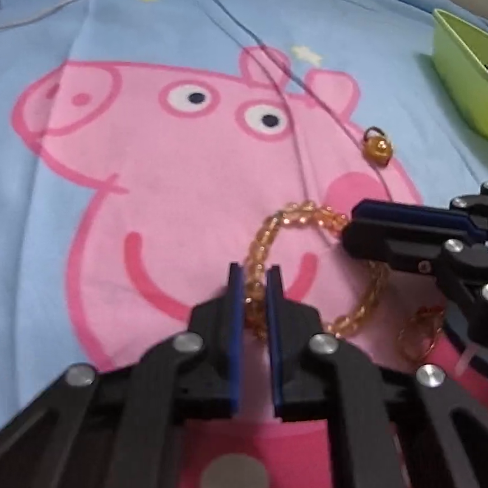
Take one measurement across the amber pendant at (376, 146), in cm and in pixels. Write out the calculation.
Physical size ~ 2.1 cm
Edge pixels: (363, 137), (392, 159)
Size in pixels = sqrt((392 - 363)**2 + (159 - 137)**2) = 36 px
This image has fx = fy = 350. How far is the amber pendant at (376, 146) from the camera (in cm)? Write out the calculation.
Distance from the camera = focal length * physical size / size in pixels = 350 * 2.1 / 36 = 20.4 cm
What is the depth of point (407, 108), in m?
0.23
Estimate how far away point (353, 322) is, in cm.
12.6
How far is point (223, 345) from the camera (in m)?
0.08
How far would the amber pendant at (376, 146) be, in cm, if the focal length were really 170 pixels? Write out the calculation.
Distance from the camera = focal length * physical size / size in pixels = 170 * 2.1 / 36 = 9.9 cm
